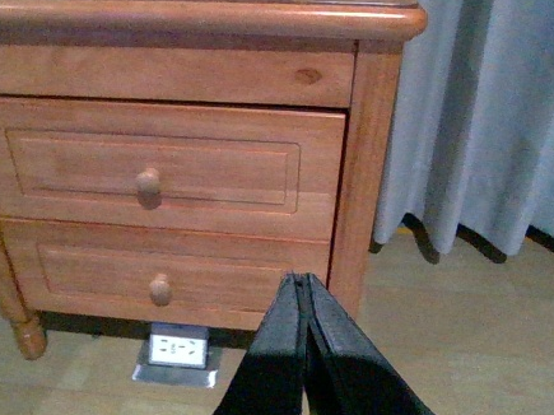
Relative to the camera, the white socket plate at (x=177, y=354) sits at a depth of 71.3cm.
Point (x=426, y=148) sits 88.4cm from the camera.
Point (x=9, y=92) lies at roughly 47.9cm from the camera.
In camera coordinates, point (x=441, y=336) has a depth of 80.5cm.
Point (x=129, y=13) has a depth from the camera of 41.1cm.
